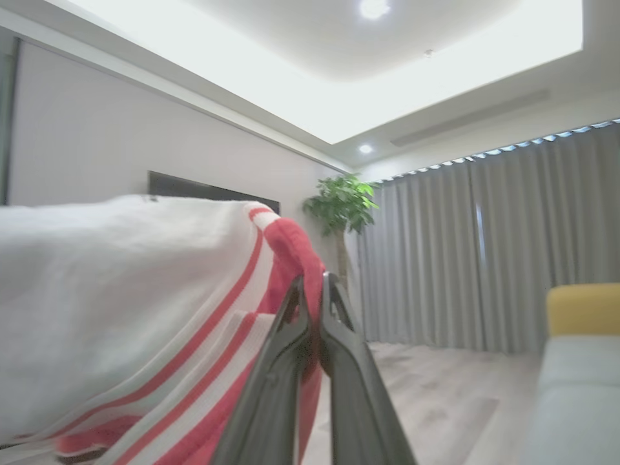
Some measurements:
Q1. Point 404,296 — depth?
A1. 3.75 metres

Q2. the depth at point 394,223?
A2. 3.94 metres

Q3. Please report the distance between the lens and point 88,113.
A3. 2.12 metres

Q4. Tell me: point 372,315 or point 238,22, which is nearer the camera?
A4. point 238,22

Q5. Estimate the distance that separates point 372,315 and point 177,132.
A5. 2.96 metres

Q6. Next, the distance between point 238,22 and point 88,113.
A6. 1.18 metres

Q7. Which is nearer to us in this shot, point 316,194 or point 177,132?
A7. point 177,132

